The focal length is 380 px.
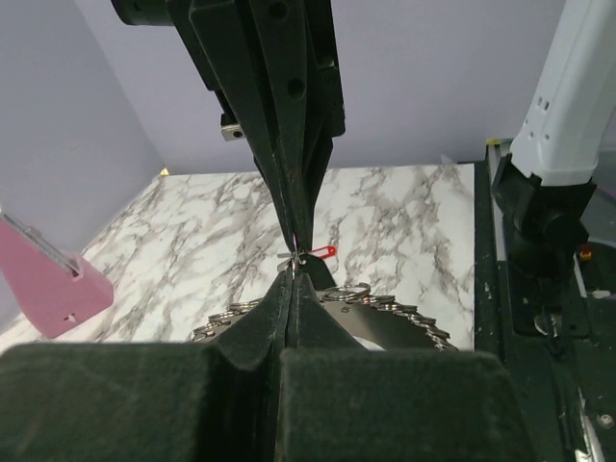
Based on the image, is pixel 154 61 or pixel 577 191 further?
pixel 154 61

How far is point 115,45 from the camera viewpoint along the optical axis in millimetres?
759

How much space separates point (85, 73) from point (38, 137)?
0.558ft

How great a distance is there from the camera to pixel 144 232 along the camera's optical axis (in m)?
0.734

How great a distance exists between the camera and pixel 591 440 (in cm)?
31.7

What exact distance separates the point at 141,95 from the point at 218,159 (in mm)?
210

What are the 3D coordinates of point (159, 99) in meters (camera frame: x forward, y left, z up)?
(0.819, 0.331, 0.297)

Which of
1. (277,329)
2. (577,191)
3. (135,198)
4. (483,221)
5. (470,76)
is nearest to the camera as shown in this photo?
(277,329)

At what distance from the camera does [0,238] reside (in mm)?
487

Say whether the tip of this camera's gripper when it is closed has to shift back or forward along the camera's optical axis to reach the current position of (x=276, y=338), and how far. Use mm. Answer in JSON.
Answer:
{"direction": "back", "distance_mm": 65}

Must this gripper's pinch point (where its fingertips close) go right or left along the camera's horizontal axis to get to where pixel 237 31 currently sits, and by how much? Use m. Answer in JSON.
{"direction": "left", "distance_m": 0.025}

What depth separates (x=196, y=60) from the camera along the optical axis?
186 millimetres

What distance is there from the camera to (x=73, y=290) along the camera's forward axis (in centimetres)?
55.6

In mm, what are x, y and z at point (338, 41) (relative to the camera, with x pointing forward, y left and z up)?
(636, -47, 329)

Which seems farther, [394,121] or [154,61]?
[154,61]

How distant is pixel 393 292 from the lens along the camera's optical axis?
1.592 ft

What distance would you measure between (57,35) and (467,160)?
2.614ft

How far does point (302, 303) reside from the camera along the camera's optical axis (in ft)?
0.357

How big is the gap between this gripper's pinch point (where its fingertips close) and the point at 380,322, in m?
0.042

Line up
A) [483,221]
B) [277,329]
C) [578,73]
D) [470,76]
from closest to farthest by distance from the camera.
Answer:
[277,329] → [578,73] → [483,221] → [470,76]

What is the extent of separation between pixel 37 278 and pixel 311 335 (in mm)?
589

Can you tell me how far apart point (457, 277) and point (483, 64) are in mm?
361

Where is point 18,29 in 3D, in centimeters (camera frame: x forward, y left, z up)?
(62.5, 48.8, 34.5)

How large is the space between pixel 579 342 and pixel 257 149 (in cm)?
38.6

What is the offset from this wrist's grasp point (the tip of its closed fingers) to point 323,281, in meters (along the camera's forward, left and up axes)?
(0.060, -0.014, -0.007)

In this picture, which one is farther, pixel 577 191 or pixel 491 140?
pixel 491 140

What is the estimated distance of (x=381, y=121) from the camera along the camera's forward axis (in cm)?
71.2
